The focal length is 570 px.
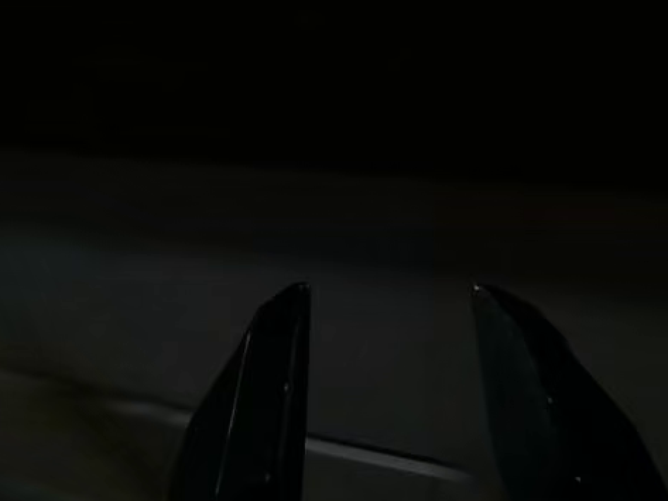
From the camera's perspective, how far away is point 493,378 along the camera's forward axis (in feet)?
0.33

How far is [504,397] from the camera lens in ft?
0.30

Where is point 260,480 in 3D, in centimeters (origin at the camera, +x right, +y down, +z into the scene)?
(-0.9, 2.7, 6.9)

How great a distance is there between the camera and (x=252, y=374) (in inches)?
3.19

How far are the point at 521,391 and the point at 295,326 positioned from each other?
0.04m

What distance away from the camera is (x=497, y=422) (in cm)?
9.3

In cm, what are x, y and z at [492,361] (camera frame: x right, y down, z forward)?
(2.6, 1.8, 9.6)

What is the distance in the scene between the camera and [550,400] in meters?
0.08

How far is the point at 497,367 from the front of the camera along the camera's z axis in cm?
9.5

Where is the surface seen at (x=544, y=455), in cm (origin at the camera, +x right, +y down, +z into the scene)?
(2.7, 2.7, 7.6)

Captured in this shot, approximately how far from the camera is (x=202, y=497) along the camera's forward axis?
0.07m

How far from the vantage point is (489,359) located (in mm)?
97

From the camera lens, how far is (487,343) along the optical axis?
3.70 inches
